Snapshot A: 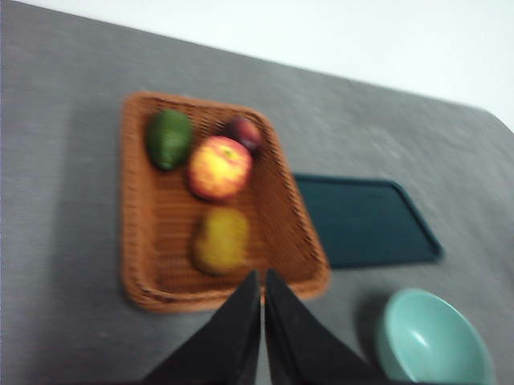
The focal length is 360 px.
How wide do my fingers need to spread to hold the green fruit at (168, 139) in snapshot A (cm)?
about 5.4cm
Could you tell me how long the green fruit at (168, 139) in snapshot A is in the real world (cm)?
about 7.6cm
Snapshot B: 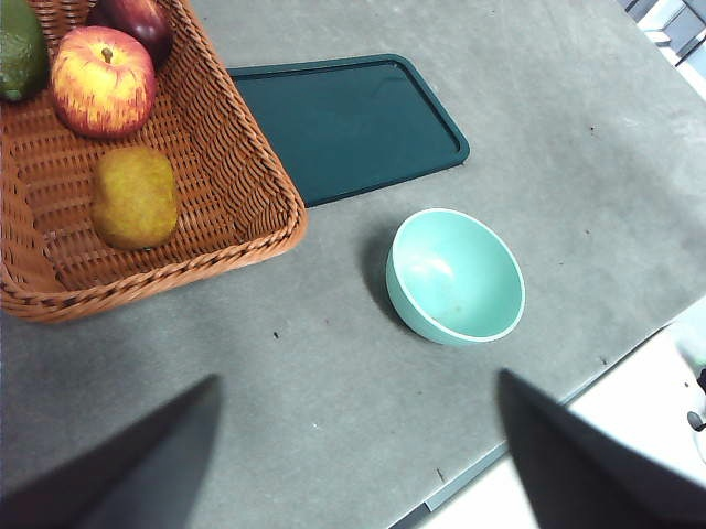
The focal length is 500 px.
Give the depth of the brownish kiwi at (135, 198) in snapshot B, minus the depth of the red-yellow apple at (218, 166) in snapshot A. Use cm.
-7.6cm
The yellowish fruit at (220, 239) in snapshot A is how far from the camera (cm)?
about 35.1cm
